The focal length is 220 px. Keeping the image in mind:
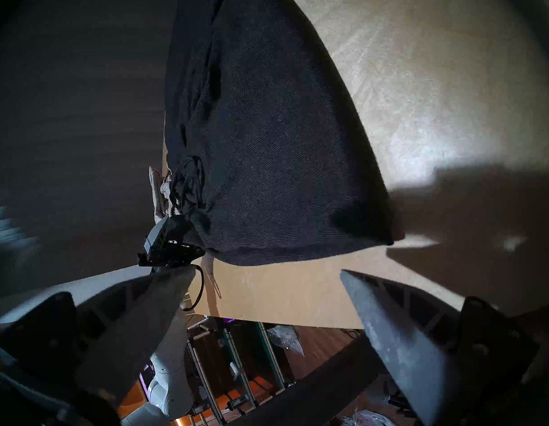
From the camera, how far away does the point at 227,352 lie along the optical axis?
6.202 ft

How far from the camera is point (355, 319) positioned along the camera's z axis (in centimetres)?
16.2

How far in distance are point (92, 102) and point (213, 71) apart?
45.41 inches

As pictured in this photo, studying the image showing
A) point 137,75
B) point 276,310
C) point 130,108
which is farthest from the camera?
point 130,108

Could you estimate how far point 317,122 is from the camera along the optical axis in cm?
14.0

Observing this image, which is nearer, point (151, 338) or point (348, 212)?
point (151, 338)

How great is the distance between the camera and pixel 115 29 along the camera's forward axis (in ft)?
2.177

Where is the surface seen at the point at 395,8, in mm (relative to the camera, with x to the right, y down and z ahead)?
(64, -106, 89)

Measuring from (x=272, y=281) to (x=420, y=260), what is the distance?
0.178m

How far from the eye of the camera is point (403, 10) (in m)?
0.086

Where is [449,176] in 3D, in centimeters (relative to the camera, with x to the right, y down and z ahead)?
(8.3, -1.7, 9.4)

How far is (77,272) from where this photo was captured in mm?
1943

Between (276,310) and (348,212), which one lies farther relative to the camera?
(276,310)

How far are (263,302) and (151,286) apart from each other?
0.236 meters

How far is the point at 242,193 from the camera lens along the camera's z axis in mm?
253

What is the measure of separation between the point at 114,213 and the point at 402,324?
96.09 inches

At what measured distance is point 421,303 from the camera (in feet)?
0.223

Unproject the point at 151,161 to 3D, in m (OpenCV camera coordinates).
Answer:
(-0.897, -0.376, 1.507)

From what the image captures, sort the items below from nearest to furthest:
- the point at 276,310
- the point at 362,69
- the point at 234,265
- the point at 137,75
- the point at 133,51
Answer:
1. the point at 362,69
2. the point at 276,310
3. the point at 234,265
4. the point at 133,51
5. the point at 137,75

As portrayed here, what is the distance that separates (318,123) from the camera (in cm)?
13.9

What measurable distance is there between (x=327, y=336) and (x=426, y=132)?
156.4cm

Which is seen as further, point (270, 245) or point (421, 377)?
point (270, 245)

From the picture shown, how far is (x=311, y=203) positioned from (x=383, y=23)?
11.7cm
